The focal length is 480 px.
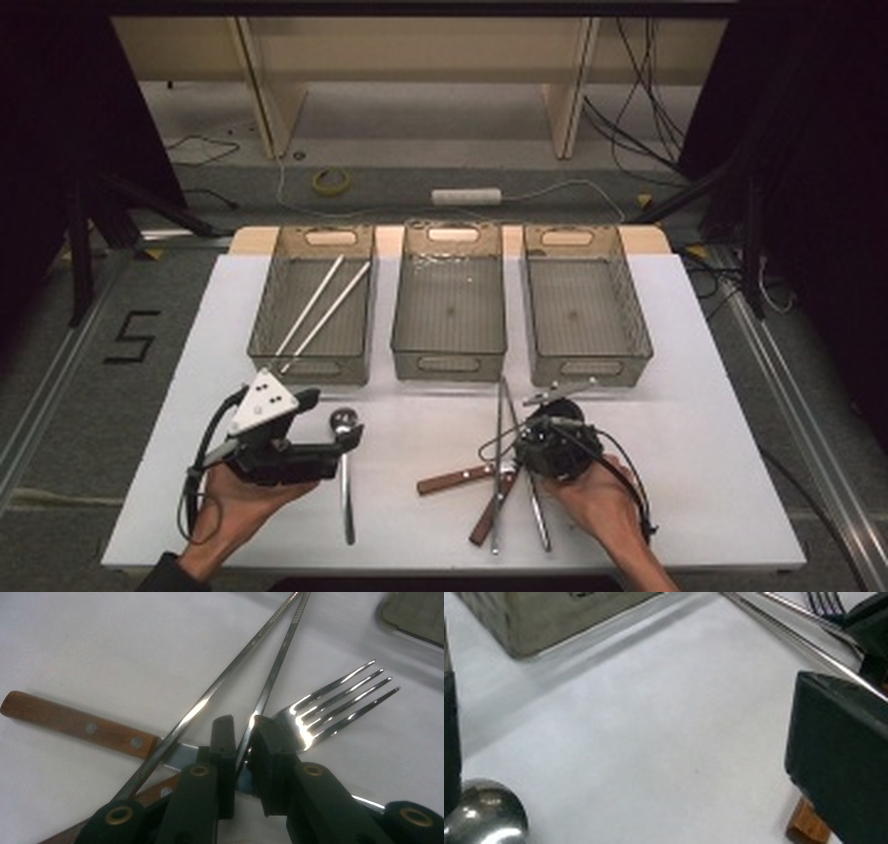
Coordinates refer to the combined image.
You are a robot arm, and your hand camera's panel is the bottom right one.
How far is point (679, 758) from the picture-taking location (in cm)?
24.1

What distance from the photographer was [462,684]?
0.241 m

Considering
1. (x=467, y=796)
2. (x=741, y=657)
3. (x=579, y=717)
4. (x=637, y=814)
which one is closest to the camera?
(x=467, y=796)

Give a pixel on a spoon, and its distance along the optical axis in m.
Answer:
(485, 827), 0.189 m

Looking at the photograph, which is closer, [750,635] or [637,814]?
[637,814]

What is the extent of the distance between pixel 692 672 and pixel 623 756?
0.232ft

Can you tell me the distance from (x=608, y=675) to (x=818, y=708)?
181mm

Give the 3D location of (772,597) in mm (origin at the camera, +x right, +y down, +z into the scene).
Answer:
(69, -80, 327)

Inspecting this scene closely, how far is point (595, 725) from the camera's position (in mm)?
242

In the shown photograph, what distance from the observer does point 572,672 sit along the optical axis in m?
0.260

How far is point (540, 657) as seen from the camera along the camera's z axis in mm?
262

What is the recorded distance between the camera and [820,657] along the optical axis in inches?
11.86

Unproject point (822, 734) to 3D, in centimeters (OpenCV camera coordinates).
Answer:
(2.8, 0.3, 9.4)

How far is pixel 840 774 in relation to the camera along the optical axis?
9.1 centimetres

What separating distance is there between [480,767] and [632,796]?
0.072 m

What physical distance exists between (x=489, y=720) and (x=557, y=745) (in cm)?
3.7

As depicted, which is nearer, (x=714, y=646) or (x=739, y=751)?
(x=739, y=751)

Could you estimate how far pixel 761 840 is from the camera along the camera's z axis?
224 mm
